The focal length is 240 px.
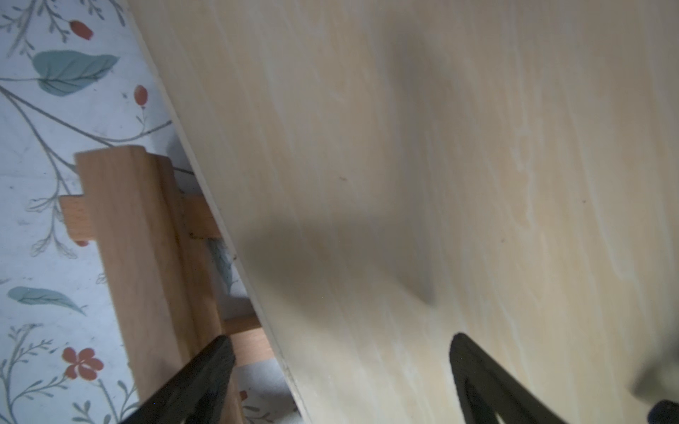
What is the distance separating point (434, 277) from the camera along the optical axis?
0.344 feet

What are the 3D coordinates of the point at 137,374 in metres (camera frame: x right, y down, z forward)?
(-0.070, 0.053, 0.082)

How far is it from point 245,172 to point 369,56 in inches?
2.60

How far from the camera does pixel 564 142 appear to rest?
10.6 centimetres

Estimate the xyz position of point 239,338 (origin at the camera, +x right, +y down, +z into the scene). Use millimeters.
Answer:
(-51, 60, 121)

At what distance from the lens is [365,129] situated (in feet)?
0.320

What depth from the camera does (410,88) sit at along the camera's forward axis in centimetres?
9.8

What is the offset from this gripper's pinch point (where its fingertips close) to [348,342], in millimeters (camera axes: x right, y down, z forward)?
(4, 2, 8)

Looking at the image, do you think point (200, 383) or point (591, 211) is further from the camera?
point (591, 211)

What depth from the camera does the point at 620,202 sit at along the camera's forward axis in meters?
0.111

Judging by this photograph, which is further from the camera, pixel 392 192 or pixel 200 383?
pixel 392 192

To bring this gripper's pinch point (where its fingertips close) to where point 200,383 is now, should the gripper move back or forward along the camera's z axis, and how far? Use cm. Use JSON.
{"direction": "back", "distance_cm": 2.1}

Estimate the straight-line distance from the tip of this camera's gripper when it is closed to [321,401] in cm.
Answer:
3.0

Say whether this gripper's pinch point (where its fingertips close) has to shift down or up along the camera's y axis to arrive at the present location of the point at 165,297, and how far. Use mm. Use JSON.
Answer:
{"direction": "up", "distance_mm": 23}

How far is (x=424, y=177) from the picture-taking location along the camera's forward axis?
0.101 metres

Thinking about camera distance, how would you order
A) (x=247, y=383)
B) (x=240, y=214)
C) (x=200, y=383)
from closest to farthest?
(x=200, y=383) → (x=240, y=214) → (x=247, y=383)

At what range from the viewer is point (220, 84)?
0.092m

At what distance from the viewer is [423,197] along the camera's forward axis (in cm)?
10.2

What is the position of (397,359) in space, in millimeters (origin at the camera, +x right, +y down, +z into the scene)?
(26, 62, 106)

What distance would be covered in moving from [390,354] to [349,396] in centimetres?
2.5

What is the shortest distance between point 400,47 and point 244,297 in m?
0.138

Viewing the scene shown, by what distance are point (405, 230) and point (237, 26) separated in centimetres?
10.1

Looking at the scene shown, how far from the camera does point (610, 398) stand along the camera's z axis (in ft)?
0.398

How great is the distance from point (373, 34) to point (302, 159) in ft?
0.180

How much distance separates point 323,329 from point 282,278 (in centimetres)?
2.7

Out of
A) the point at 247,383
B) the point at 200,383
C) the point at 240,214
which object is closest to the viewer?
the point at 200,383

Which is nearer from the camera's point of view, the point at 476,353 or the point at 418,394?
the point at 476,353
